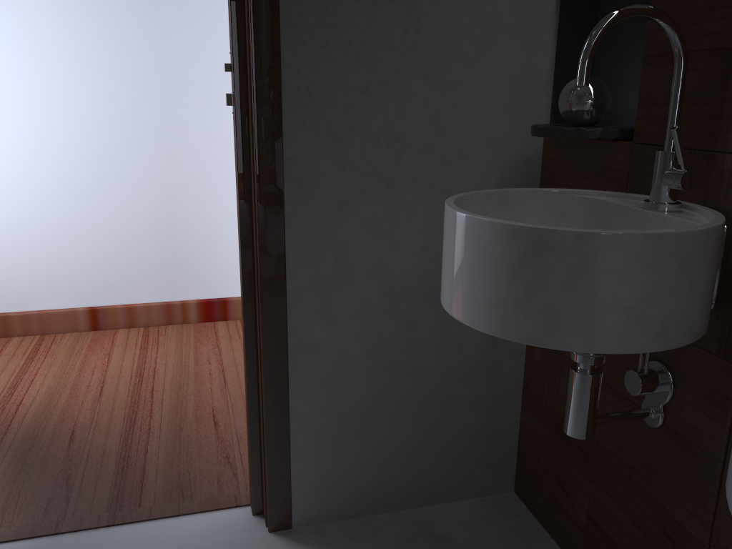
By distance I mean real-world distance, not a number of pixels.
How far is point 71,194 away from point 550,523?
227 centimetres

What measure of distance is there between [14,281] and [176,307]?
678mm

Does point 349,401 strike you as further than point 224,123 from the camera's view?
No

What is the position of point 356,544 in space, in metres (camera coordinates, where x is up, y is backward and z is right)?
(-0.65, -1.52, -0.02)

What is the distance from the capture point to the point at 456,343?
1.55m

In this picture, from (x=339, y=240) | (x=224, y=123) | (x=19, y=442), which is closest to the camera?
(x=339, y=240)

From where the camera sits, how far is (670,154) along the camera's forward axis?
100cm

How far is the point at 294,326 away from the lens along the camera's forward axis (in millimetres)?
1430

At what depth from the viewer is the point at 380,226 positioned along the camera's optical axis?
142cm

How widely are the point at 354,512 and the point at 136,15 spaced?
2130 millimetres

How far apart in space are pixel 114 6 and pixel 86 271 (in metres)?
1.12

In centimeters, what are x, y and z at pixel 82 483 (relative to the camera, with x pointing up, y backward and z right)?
(-57, -173, -77)

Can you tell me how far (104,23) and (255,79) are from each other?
1.67m

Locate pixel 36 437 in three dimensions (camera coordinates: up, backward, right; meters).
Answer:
(-0.51, -1.96, -1.02)

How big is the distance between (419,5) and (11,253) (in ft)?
7.15

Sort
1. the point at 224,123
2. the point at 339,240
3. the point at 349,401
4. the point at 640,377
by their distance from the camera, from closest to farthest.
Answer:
the point at 640,377 < the point at 339,240 < the point at 349,401 < the point at 224,123

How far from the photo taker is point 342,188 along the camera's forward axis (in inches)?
54.2

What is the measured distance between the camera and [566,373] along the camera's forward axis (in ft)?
4.71

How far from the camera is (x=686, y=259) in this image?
32.8 inches

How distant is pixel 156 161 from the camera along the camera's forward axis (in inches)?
108

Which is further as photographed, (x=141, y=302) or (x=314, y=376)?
(x=141, y=302)

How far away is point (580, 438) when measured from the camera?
1097mm

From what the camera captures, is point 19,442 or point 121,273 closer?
point 19,442
